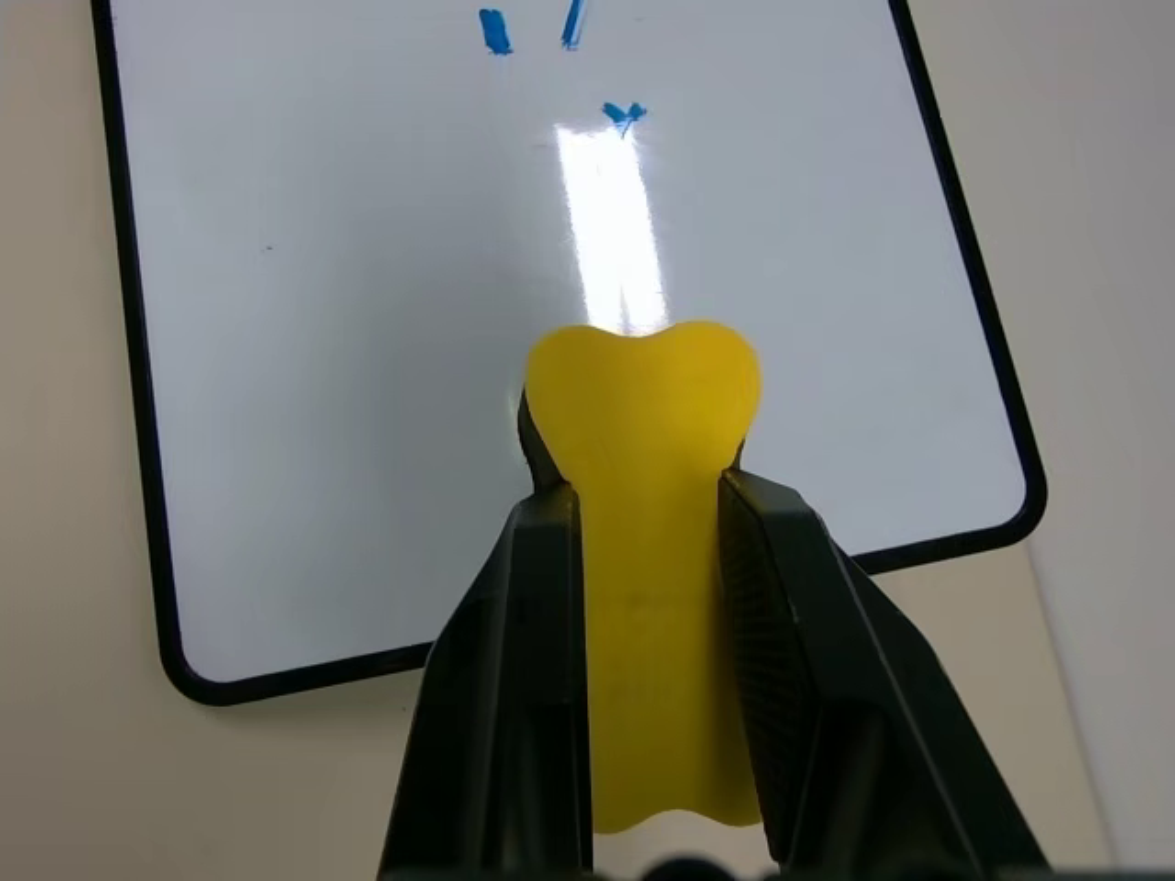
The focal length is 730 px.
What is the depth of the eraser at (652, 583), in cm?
9.4
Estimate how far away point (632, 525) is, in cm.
9.6
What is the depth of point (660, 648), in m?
0.092
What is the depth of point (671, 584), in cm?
9.5
